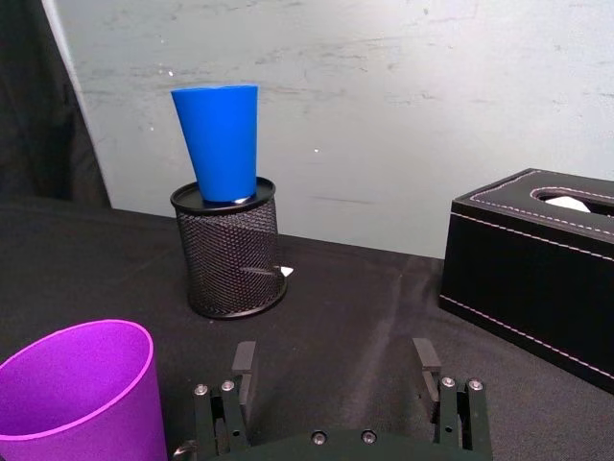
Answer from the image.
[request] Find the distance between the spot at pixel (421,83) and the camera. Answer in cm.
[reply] 57.5 cm
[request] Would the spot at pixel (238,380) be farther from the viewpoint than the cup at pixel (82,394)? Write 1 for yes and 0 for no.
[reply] 0
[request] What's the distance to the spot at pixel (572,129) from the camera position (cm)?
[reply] 51.5 cm
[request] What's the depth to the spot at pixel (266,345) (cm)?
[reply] 28.0 cm
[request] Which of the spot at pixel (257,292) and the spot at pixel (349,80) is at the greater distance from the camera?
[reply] the spot at pixel (349,80)
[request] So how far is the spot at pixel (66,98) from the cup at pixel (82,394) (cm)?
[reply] 92.9 cm
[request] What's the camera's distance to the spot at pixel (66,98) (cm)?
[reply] 88.5 cm
